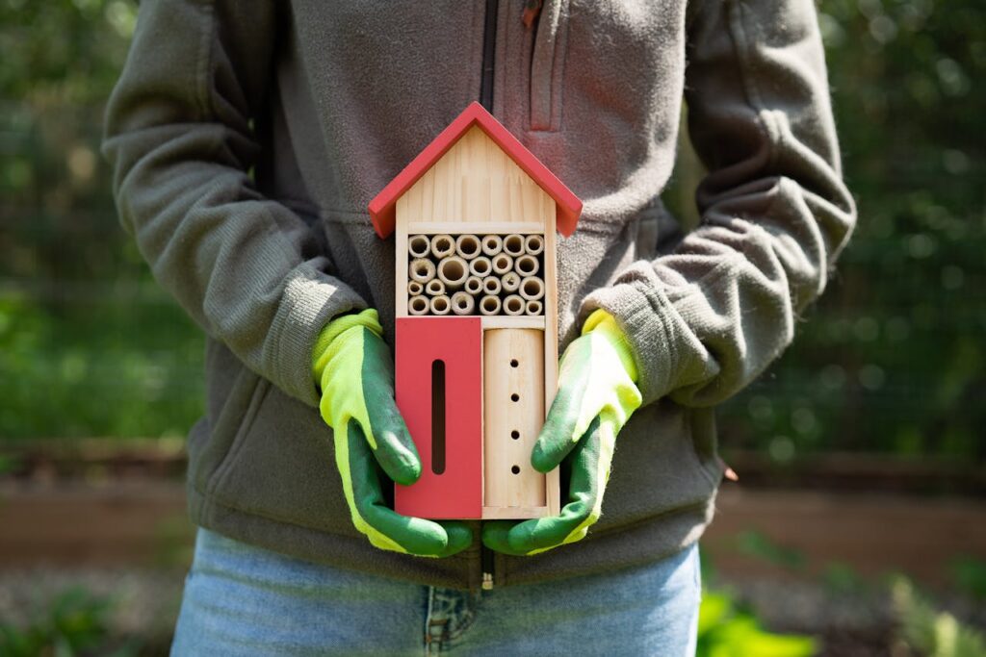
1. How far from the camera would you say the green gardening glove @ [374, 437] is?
about 112.6 centimeters
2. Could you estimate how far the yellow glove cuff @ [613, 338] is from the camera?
about 119.6 centimeters
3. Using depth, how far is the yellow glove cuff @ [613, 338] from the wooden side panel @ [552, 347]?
about 5.8 centimeters
